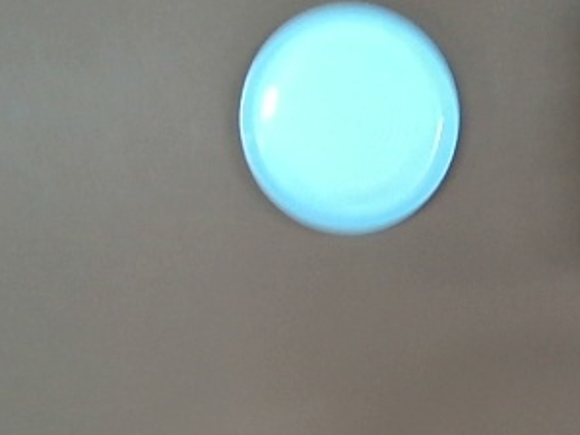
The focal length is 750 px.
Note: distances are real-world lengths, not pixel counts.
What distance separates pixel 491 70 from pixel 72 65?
1.173 ft

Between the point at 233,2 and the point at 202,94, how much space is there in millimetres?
80

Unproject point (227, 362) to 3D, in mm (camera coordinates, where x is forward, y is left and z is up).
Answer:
(698, 56, -133)

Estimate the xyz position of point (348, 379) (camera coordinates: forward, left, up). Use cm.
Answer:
(69.1, -5.4, -15.1)

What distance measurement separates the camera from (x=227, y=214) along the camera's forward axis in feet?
2.251

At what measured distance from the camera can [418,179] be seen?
2.165 feet

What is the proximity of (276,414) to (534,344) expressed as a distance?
251 mm

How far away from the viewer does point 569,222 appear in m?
0.664

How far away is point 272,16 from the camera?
66.9 cm

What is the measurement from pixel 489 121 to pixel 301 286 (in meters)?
0.224

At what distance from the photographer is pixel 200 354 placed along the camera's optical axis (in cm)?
69.9

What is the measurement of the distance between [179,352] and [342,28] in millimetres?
321

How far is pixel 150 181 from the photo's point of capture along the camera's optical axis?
0.689m

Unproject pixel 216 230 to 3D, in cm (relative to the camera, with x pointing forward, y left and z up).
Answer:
(68.8, 6.3, -1.3)

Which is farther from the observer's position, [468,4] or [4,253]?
[4,253]

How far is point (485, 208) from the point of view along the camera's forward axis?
2.195 ft

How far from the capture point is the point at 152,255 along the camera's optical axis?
694 millimetres

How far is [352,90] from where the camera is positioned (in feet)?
2.179

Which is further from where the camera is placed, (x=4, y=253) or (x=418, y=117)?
(x=4, y=253)

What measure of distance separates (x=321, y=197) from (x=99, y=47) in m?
0.222
